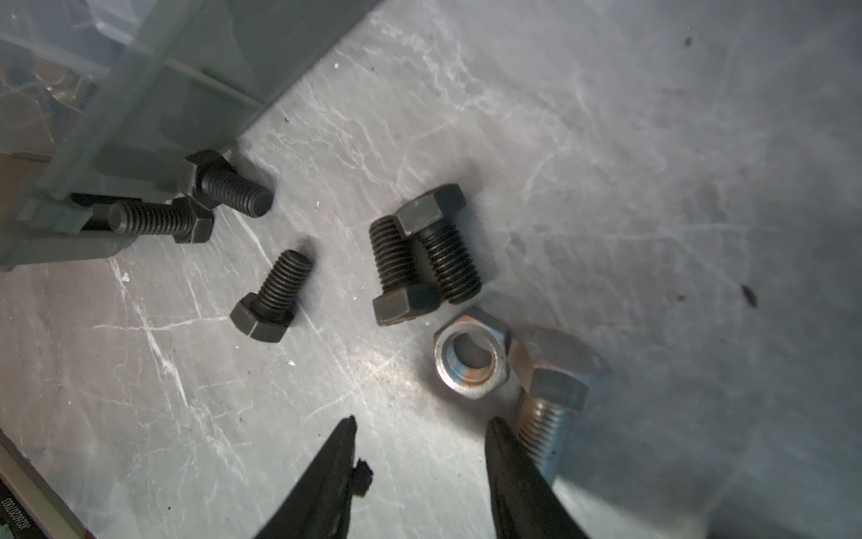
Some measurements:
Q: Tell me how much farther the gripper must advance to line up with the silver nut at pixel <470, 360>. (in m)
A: 0.020
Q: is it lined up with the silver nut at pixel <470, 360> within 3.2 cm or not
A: Yes.
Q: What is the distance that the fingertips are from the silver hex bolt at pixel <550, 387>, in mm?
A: 43
